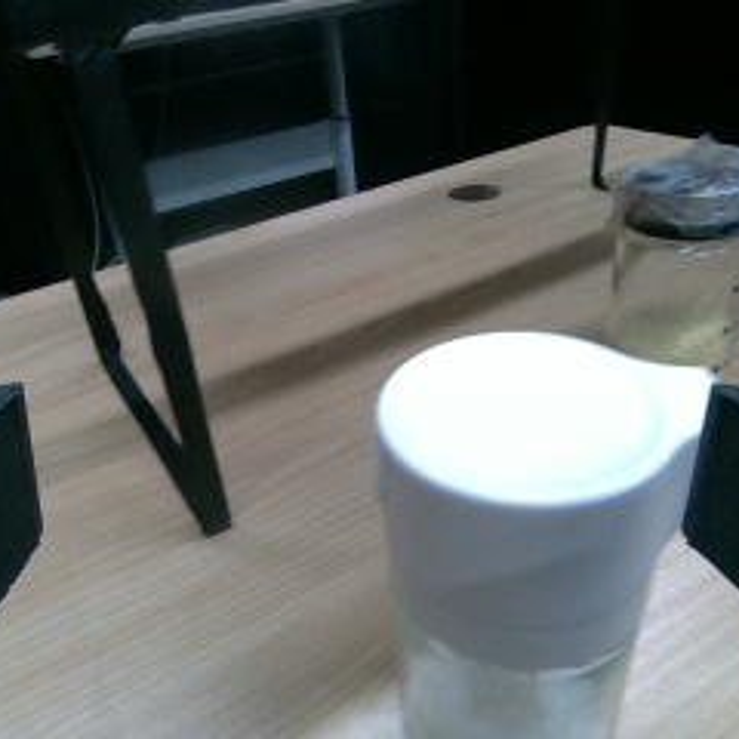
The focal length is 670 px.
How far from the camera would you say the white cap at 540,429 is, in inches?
5.2

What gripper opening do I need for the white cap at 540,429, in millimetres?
58

